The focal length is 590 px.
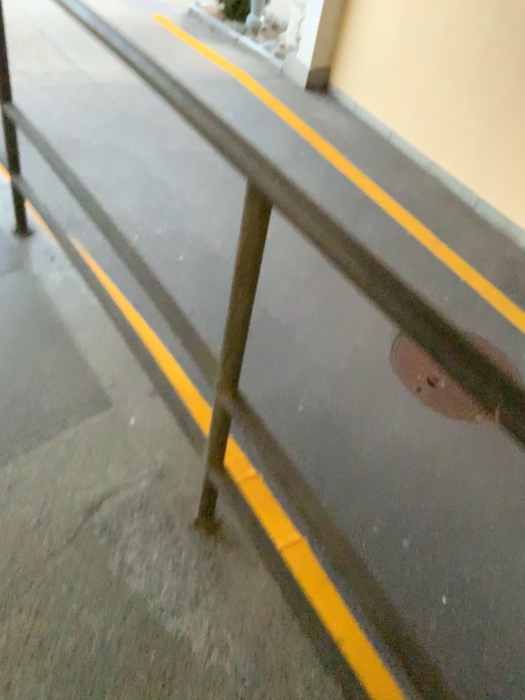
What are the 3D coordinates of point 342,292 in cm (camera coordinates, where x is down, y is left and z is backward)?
(-33, -52, -384)

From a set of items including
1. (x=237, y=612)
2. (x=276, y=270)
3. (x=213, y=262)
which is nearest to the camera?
(x=237, y=612)

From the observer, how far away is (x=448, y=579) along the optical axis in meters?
2.45

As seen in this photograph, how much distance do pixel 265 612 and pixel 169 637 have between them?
8.5 inches

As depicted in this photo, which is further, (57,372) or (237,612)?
(57,372)

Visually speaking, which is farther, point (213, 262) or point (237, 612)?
point (213, 262)

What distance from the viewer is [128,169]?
4.70m

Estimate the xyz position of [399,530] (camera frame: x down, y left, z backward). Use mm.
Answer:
(826, -605, -2586)

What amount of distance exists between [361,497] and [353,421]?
46 centimetres

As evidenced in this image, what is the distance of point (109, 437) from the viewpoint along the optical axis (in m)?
1.59

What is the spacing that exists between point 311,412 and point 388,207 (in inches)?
88.5

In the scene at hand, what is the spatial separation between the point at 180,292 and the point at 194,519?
6.87 feet

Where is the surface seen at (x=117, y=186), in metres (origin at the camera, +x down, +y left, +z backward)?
(-1.18, 1.08, -4.41)

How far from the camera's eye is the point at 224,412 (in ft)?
3.62

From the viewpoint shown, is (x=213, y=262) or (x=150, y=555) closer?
(x=150, y=555)

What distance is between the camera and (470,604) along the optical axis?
2391mm

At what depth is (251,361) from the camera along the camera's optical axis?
3.33m

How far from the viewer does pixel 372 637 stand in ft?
7.36

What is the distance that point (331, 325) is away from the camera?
140 inches

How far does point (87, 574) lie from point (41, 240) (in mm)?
1339

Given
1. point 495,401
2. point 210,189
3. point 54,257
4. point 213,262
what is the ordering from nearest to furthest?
point 495,401 < point 54,257 < point 213,262 < point 210,189

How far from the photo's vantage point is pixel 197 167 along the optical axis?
4891 mm

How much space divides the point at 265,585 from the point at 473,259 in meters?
3.62
